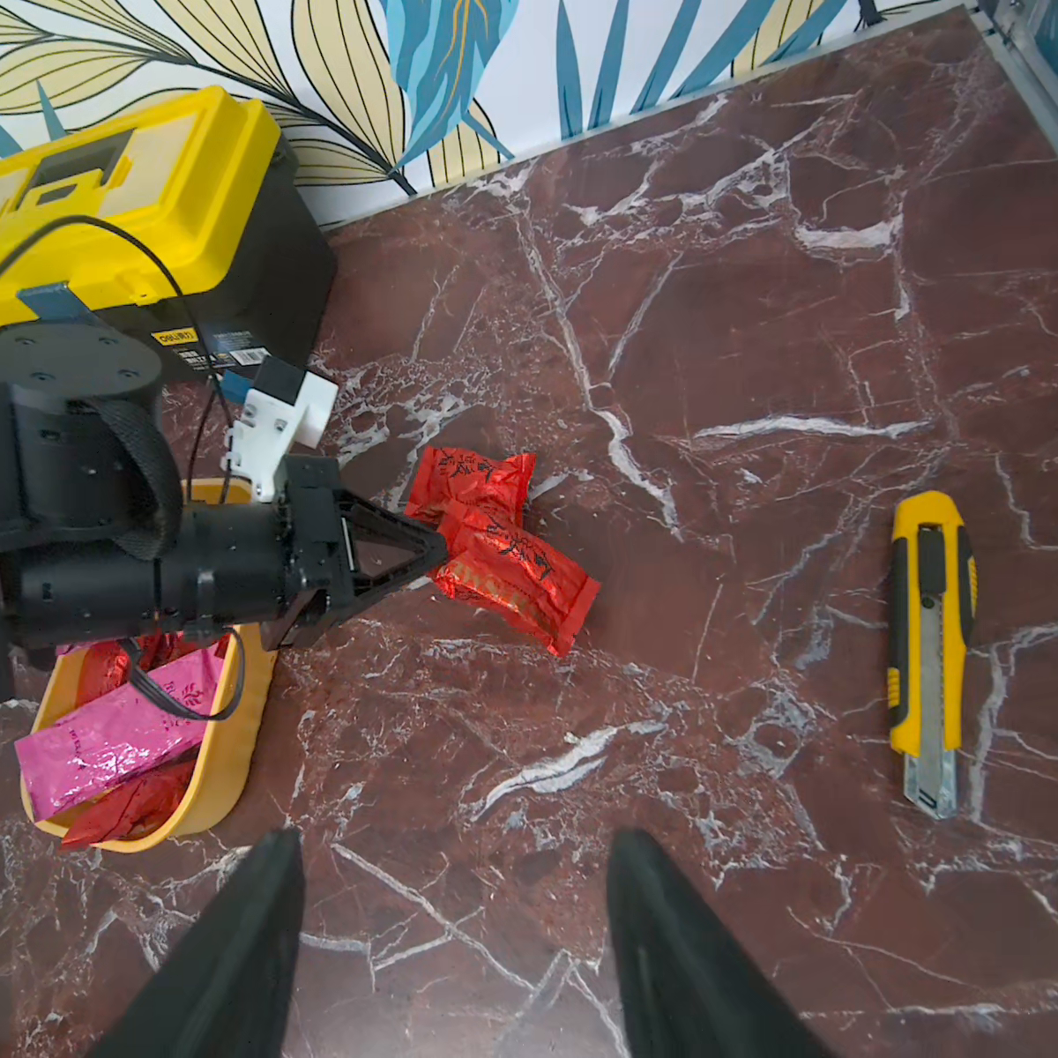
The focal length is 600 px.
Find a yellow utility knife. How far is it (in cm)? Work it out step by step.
Location: (933, 567)
Edge pixels: (927, 812), (936, 492)
Size in pixels = √((936 − 927)² + (812 − 492)²) = 320 px
Actual size ≈ 15.7 cm
Distance from the camera = focal length × actual size / size in pixels = 600 × 15.7 / 320 = 29.4 cm
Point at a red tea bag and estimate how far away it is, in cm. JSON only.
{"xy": [457, 475], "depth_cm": 43.0}
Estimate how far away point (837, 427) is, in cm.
38.2
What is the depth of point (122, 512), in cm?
23.0
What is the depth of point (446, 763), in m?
0.387
